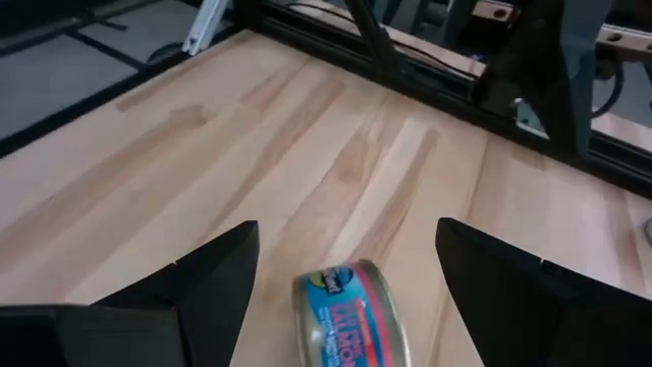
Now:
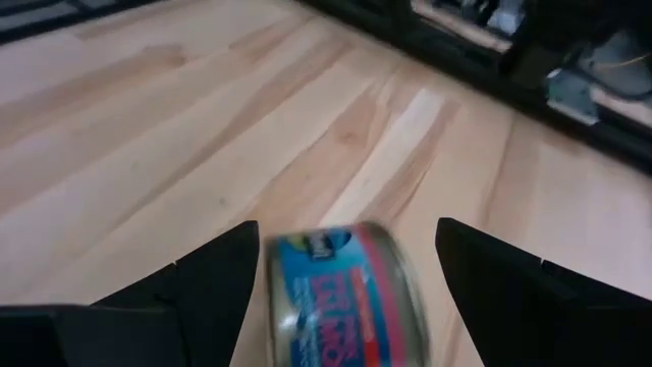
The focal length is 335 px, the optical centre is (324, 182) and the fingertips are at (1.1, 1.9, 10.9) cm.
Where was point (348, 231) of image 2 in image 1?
[351, 270]
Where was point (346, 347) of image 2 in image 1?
[354, 352]
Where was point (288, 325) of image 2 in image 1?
[316, 337]
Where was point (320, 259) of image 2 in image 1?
[334, 293]
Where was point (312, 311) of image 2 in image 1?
[331, 329]
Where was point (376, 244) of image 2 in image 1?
[370, 278]
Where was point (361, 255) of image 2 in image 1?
[360, 288]
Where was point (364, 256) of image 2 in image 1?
[362, 289]
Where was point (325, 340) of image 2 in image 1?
[340, 349]
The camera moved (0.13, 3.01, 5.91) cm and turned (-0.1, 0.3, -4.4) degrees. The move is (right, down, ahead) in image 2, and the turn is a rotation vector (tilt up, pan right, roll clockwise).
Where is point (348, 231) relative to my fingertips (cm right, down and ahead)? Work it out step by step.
Same point in image 1: (351, 270)
Lens distortion: small
With the camera's turn undone = (351, 270) rotated by (0.1, -0.3, 4.4) degrees = (342, 271)
Parallax in y = 271 − 231 = 40 px
Pixels from centre = 271 − 182 = 89 px
Depth = (focal length × move down − pixels from centre × move ahead) / parallax = (335 × 3.01 − 89 × 5.91) / 40 = (1008.35 − 525.99) / 40 = 482.36 / 40 = 12.1 cm
Right of the camera = (x − centre x) × depth / focal length = (348 − 324) × 12.1 / 335 = 0.9 cm
Down from the camera = (y − centre y) × depth / focal length = (231 − 182) × 12.1 / 335 = 1.8 cm
From the fingertips = (right, down, depth) − fingertips = (0.9, 1.8, 12.1) − (1.1, 1.9, 10.9) = (-0.2, -0.1, 1.2) cm
Would the fingertips close on that exact spot? maybe
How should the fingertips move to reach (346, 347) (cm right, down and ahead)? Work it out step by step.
Same point in image 1: (354, 352)
Lens distortion: small
With the camera's turn undone = (354, 352) rotated by (0.1, -0.3, 4.4) degrees = (339, 353)
Parallax in x = 339 − 346 = -7 px, too small to triangulate
Depth by eye ≈ 9.5 cm
Right of the camera = (x − centre x) × depth / focal length = (346 − 324) × 9.5 / 335 = 0.6 cm
Down from the camera = (y − centre y) × depth / focal length = (347 − 182) × 9.5 / 335 = 4.7 cm
From the fingertips = (right, down, depth) − fingertips = (0.6, 4.7, 9.5) − (1.1, 1.9, 10.9) = (-0.5, 2.8, -1.4) cm
Would the fingertips close on that exact spot? no
